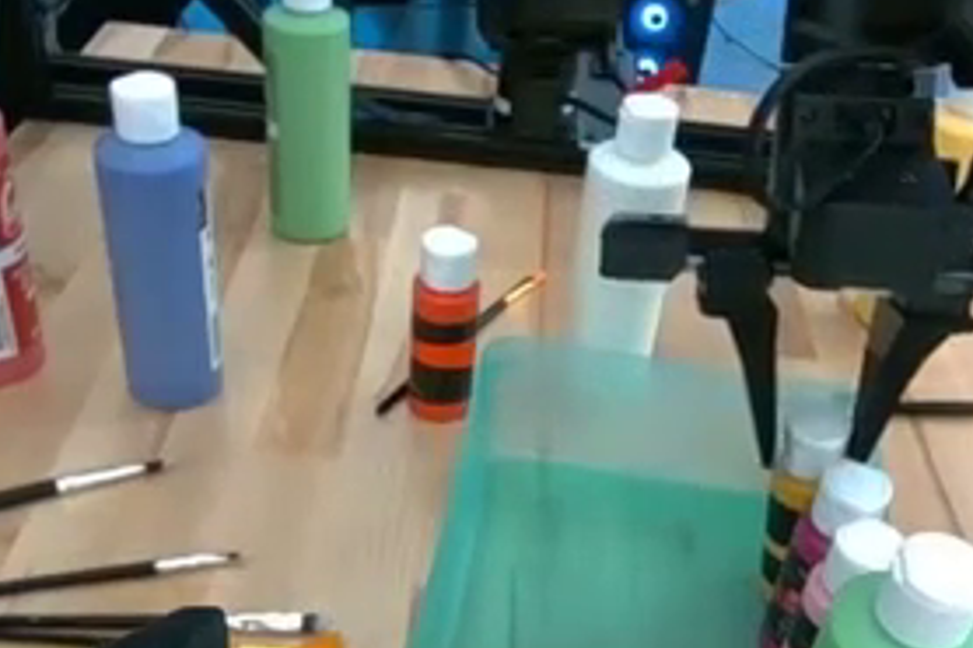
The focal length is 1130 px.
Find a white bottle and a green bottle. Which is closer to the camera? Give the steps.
White bottle: pixel (638, 166), depth: about 53.5 cm
Green bottle: pixel (302, 26), depth: about 62.6 cm
Comparison: 53.5 < 62.6
Closer to the camera: white bottle
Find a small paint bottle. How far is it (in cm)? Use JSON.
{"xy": [442, 338], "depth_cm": 56.0}
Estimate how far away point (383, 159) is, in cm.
81.0
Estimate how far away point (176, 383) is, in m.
0.567
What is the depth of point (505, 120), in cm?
81.5
